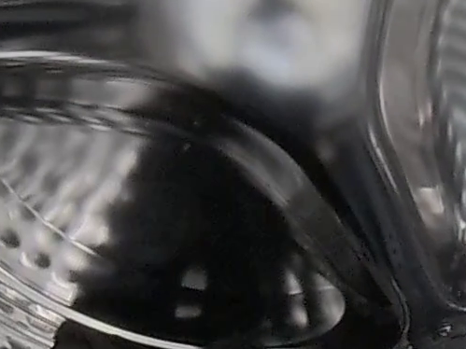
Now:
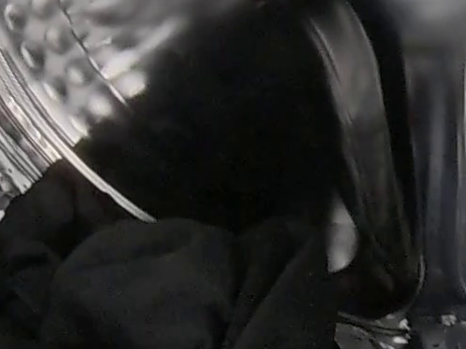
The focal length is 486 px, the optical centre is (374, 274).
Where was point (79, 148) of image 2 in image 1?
[77, 305]
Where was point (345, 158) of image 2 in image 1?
[296, 236]
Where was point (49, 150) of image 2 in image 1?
[52, 317]
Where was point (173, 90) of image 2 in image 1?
[132, 229]
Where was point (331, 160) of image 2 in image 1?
[288, 242]
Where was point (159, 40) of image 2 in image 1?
[105, 191]
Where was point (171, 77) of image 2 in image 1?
[126, 220]
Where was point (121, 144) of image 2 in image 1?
[109, 287]
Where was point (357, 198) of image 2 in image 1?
[322, 263]
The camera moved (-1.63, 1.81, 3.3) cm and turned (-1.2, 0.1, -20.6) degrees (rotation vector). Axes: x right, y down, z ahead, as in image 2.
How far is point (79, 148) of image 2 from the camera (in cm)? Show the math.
In image 1: (77, 305)
Lens distortion: too large to triangulate
Estimated depth ≈ 26.6 cm
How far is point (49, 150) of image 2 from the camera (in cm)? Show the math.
In image 1: (52, 317)
Lens distortion: too large to triangulate
Estimated depth ≈ 25.9 cm
